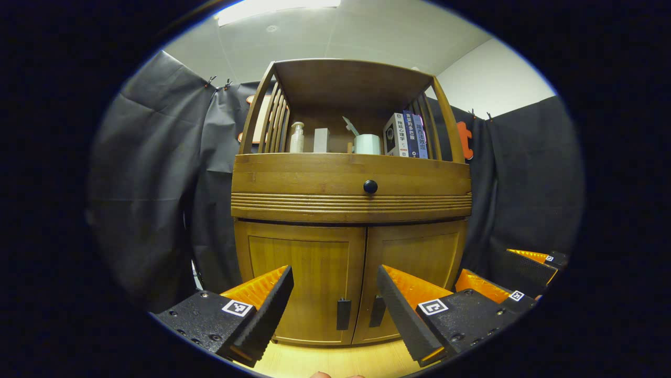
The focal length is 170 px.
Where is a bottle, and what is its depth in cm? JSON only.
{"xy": [296, 137], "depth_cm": 53.0}
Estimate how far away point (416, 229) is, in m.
0.303
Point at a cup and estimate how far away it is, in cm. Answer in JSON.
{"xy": [367, 142], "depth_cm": 44.4}
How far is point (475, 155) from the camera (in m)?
0.741
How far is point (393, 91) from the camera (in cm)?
51.4
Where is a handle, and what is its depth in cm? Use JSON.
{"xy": [343, 303], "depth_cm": 29.0}
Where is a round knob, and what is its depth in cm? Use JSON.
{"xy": [369, 185], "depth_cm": 28.0}
